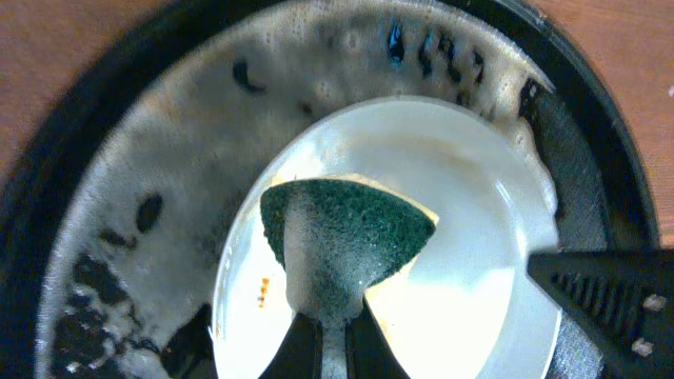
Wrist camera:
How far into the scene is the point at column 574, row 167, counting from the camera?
23.0 cm.

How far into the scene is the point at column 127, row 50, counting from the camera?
13.0 cm.

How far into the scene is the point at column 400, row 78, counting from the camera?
18.4 cm.

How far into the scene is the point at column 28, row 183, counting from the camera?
11.8 cm.

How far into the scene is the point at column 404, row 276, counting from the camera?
18.1 cm.

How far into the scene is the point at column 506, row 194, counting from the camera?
20.8 cm.

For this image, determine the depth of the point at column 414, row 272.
18.4 cm.

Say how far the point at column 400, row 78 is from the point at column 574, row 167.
14.2 cm.

